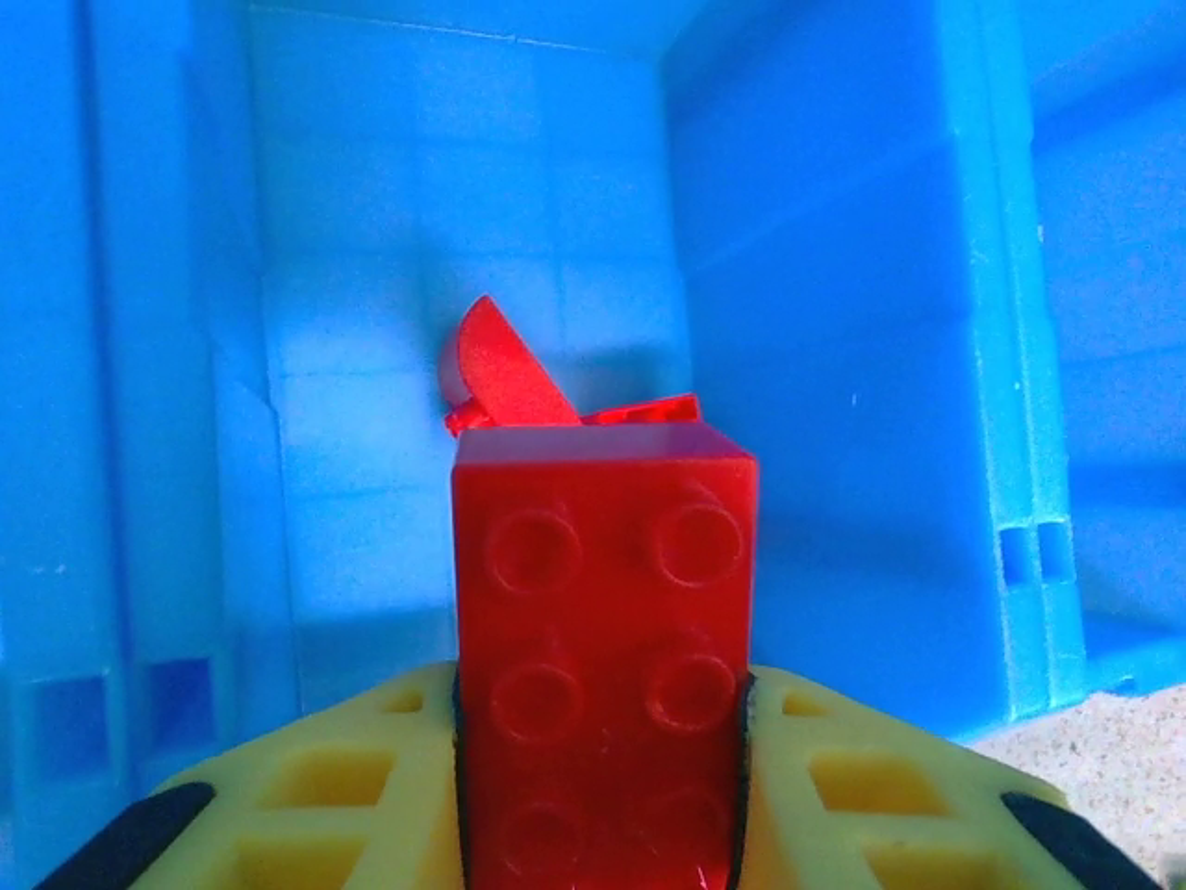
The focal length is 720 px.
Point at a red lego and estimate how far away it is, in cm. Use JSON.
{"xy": [603, 538], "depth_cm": 7.2}
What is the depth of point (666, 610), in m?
0.074
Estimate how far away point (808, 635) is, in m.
0.191
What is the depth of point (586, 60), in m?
0.230
